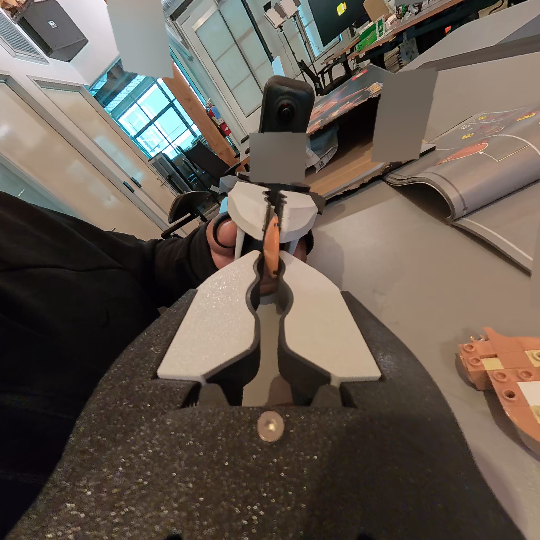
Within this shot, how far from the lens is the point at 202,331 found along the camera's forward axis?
0.076m

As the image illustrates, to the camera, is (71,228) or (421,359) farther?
(71,228)

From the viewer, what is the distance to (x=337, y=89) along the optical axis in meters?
0.494

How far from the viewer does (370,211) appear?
0.267m

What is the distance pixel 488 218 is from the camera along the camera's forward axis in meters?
0.169

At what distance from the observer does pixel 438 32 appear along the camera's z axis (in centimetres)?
213.1

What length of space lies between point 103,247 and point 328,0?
6.333 meters

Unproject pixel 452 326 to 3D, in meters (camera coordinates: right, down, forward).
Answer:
(0.115, 0.035, 0.142)

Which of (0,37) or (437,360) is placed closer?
(437,360)

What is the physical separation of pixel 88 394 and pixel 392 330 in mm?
260

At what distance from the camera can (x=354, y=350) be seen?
7.1cm

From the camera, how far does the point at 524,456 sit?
0.315ft

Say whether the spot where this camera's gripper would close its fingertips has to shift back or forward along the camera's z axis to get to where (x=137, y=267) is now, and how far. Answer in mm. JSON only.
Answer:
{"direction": "forward", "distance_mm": 188}

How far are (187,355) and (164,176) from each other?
193.1 centimetres

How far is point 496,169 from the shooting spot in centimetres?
16.5

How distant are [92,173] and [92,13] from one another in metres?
2.237

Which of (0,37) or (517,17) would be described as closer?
(517,17)

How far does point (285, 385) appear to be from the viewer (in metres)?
0.179

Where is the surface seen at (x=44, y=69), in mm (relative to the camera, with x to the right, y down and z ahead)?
(-2635, -2343, 2641)

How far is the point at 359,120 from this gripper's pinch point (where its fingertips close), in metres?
0.504

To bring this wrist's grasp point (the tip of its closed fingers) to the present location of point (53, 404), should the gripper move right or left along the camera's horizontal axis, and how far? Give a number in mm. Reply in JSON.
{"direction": "left", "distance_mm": 171}

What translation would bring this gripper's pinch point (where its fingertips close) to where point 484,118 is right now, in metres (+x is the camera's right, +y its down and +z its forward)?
(0.243, -0.162, 0.113)

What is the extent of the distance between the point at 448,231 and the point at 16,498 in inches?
14.25

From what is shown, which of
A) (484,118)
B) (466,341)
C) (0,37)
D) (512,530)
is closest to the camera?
(512,530)

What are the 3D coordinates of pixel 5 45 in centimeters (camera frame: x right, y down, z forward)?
(-267.5, -226.8, 229.4)

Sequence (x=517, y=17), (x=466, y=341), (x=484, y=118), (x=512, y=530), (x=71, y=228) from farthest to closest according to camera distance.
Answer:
(x=517, y=17)
(x=71, y=228)
(x=484, y=118)
(x=466, y=341)
(x=512, y=530)

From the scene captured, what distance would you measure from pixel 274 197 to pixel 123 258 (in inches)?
9.91
